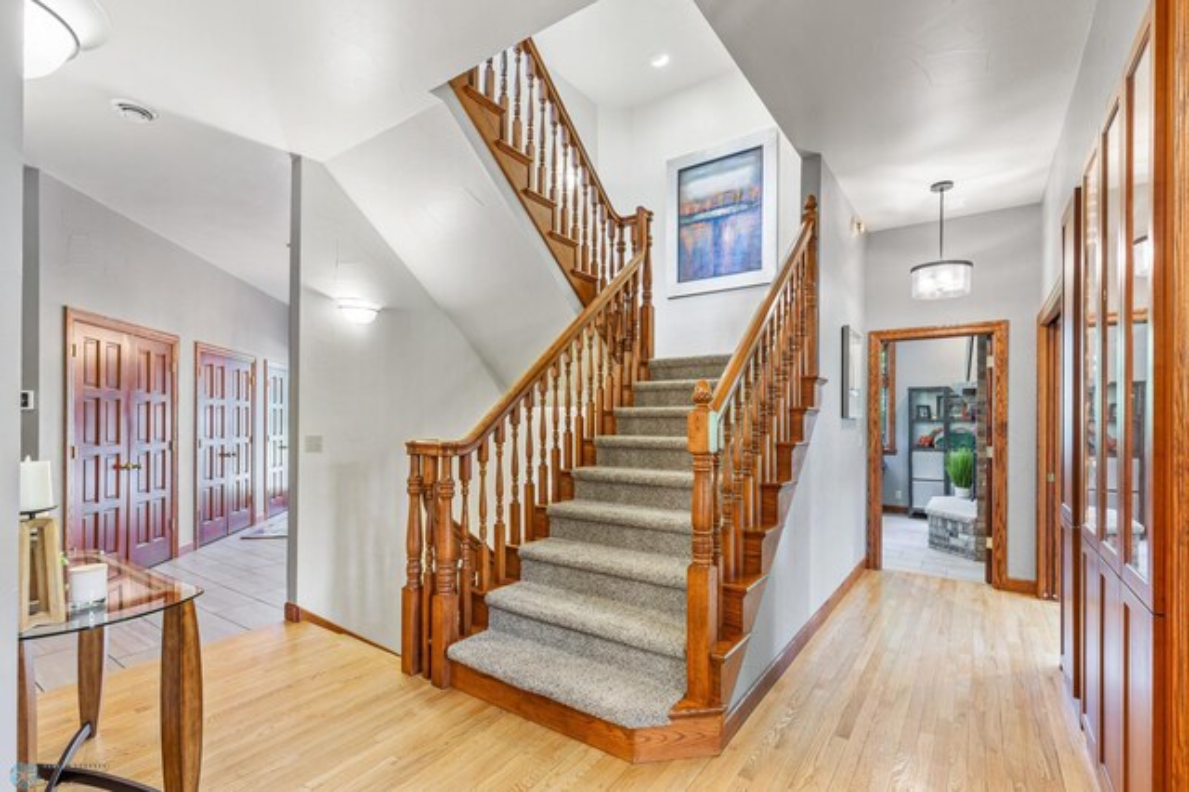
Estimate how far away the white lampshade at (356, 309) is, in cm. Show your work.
Endpoints: (337, 303), (379, 314)
Actual size ≈ 28.4 cm
Size in pixels = sqrt((379 - 337)^2 + (314 - 303)^2) = 43 px
Focal length ≈ 580 px
Distance = focal length * actual size / size in pixels = 580 * 28.4 / 43 = 383.1 cm
